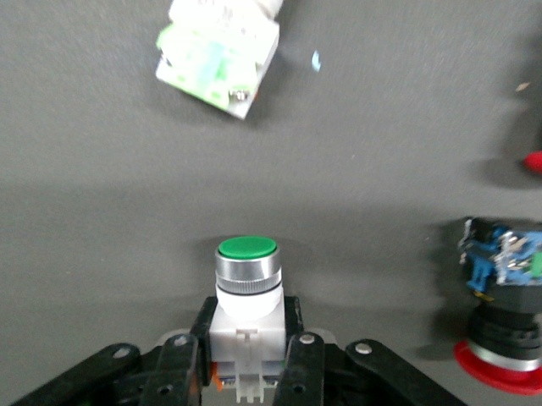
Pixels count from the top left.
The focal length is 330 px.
What's the z-distance of the green button at (246, 280) from the camera? Measure in inches.
About 5.3 in.
I'm trying to tell which is farther from the camera, the point at (365, 270) or the point at (347, 348).
The point at (365, 270).
how far apart the green button at (246, 280) and the point at (529, 149)
Measure in inches.
About 5.8 in.
